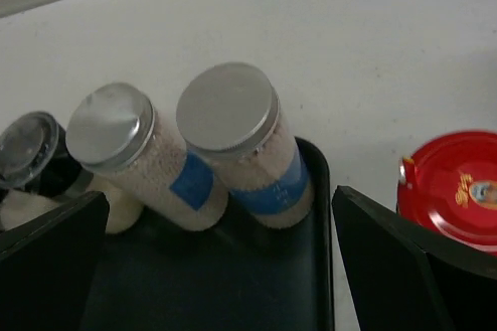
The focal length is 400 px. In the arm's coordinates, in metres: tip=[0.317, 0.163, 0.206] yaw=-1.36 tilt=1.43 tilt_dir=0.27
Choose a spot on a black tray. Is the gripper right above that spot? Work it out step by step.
Black tray: pixel (226, 303)
Going straight down, the gripper lands at: (312, 292)
Gap right in the image ≈ -0.069 m
Gap up in the image ≈ -0.004 m
Image right, in the arm's axes = (cos(yaw), sin(yaw)) = (cos(-1.36), sin(-1.36)) = (0.209, -0.978)
Image up, in the arm's axes = (-sin(yaw), cos(yaw)) = (0.978, 0.209)
Move = gap right × image right + gap up × image up = -0.069 × (0.209, -0.978) + (-0.004) × (0.978, 0.209) = (-0.018, 0.067) m
Target = tip + move = (0.317, 0.163) + (-0.018, 0.067) = (0.299, 0.230) m
Distance to move = √((-0.018)² + 0.067²) = 0.069 m
Lined up (within 0.02 m)? 0.069 ≥ 0.02, so no
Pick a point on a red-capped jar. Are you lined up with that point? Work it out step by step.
Red-capped jar: pixel (477, 187)
Going straight down, the gripper lands at: (312, 292)
Gap right in the image ≈ 0.099 m
Gap up in the image ≈ 0.012 m
Image right, in the arm's axes = (cos(yaw), sin(yaw)) = (cos(-1.36), sin(-1.36)) = (0.209, -0.978)
Image up, in the arm's axes = (-sin(yaw), cos(yaw)) = (0.978, 0.209)
Move = gap right × image right + gap up × image up = 0.099 × (0.209, -0.978) + 0.012 × (0.978, 0.209) = (0.032, -0.094) m
Target = tip + move = (0.317, 0.163) + (0.032, -0.094) = (0.349, 0.069) m
Distance to move = √(0.032² + (-0.094)²) = 0.099 m
Lined up (within 0.02 m)? 0.099 ≥ 0.02, so no
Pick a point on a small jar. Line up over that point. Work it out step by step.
Small jar: pixel (231, 120)
Going straight down, the gripper lands at: (312, 292)
Gap right in the image ≈ -0.008 m
Gap up in the image ≈ 0.062 m
Image right, in the arm's axes = (cos(yaw), sin(yaw)) = (cos(-1.36), sin(-1.36)) = (0.209, -0.978)
Image up, in the arm's axes = (-sin(yaw), cos(yaw)) = (0.978, 0.209)
Move = gap right × image right + gap up × image up = -0.008 × (0.209, -0.978) + 0.062 × (0.978, 0.209) = (0.059, 0.021) m
Target = tip + move = (0.317, 0.163) + (0.059, 0.021) = (0.376, 0.184) m
Distance to move = √(0.059² + 0.021²) = 0.063 m
Lined up before the move (within 0.02 m)? 0.063 ≥ 0.02, so no
